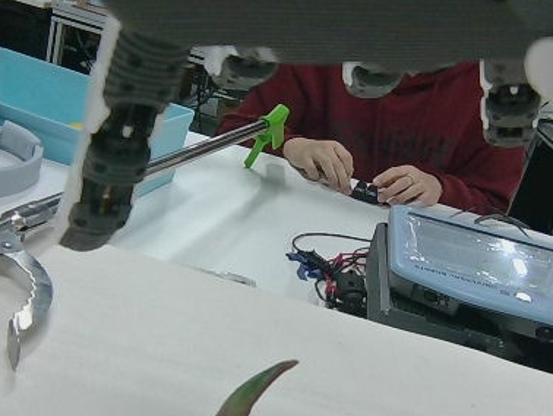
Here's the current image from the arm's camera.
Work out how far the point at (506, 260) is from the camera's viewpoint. Roughly 71cm.
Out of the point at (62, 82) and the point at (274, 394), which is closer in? The point at (274, 394).
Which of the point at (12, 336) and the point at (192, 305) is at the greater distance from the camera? The point at (192, 305).
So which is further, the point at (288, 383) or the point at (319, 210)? The point at (319, 210).
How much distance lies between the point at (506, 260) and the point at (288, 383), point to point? Roughly 37cm.
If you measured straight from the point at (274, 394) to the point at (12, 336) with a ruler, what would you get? Roughly 16cm.
